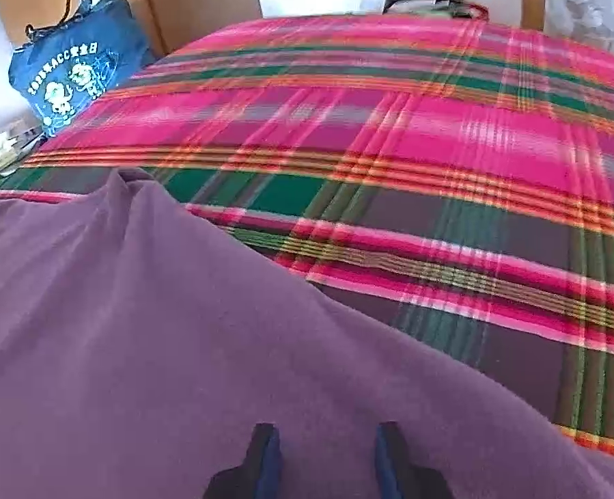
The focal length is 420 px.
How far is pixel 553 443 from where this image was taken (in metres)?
0.094

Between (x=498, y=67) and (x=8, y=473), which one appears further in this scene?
(x=498, y=67)

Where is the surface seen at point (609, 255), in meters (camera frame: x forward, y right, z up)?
(0.169, 0.148, 0.004)

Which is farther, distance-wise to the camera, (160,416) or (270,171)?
(270,171)

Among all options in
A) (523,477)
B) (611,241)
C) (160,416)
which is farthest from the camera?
(611,241)

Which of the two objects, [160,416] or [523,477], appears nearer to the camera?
[523,477]

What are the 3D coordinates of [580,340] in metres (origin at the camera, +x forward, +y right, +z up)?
(0.141, 0.110, -0.032)

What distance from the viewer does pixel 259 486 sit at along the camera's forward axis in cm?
8.2

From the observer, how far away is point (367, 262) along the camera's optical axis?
0.189 metres

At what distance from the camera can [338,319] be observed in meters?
0.149

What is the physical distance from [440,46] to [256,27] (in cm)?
31.0

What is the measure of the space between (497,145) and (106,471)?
274mm

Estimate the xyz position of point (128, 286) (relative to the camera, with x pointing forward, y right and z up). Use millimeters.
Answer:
(180, -81, -14)

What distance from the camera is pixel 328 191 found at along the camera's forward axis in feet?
0.767

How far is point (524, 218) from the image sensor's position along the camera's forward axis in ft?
0.643

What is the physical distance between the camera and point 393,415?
0.120 metres

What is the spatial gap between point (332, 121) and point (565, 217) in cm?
17.3

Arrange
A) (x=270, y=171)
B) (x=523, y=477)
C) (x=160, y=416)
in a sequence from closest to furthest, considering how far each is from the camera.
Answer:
1. (x=523, y=477)
2. (x=160, y=416)
3. (x=270, y=171)

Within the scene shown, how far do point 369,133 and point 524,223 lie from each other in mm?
124

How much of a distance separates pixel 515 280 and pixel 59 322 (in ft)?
0.697

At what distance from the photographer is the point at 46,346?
0.551ft

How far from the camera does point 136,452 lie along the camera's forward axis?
125 mm

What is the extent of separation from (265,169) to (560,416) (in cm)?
21.2
